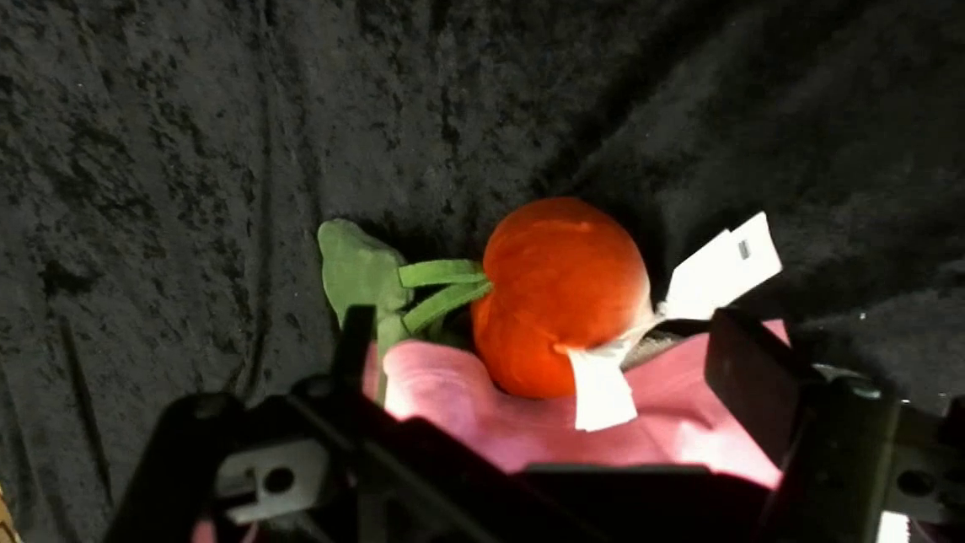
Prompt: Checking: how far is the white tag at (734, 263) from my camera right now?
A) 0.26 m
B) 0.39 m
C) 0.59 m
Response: A)

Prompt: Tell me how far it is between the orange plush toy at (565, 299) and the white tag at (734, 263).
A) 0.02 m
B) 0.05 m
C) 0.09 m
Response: C)

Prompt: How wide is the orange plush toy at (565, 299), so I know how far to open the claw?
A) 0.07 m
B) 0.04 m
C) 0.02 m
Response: A)

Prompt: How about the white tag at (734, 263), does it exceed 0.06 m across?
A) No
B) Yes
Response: A)

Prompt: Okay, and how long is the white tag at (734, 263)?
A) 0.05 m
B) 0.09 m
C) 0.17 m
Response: A)

